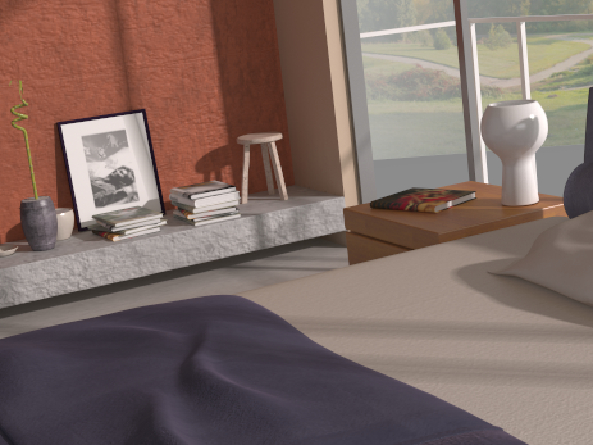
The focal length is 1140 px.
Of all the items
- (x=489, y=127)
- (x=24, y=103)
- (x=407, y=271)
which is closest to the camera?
(x=407, y=271)

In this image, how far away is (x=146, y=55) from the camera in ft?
19.3

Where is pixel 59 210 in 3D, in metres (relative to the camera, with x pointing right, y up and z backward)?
(-1.16, 0.06, -5.66)

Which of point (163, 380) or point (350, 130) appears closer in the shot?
point (163, 380)

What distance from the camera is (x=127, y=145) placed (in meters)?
5.85

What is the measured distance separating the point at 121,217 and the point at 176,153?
25.0 inches

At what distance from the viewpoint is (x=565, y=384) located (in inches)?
84.8

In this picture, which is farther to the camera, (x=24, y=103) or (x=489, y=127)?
(x=24, y=103)

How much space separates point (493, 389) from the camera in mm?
2176

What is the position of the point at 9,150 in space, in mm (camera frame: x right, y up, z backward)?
(-1404, 353, -5641)

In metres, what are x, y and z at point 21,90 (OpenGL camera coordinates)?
(-1.25, 0.60, -5.24)

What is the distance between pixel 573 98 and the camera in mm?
21931

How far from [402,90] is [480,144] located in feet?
54.7

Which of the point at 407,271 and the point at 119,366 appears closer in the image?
the point at 119,366

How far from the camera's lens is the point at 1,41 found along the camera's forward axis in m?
5.56

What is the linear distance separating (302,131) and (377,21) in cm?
1678

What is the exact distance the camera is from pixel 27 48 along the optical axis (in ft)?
18.4

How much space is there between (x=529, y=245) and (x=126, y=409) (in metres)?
1.44

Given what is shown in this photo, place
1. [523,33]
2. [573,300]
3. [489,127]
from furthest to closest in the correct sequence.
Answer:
[523,33], [489,127], [573,300]

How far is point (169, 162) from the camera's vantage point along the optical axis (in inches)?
237

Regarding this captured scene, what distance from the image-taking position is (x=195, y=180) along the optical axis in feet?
20.0

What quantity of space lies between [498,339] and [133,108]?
12.3ft

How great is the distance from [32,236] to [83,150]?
609 mm
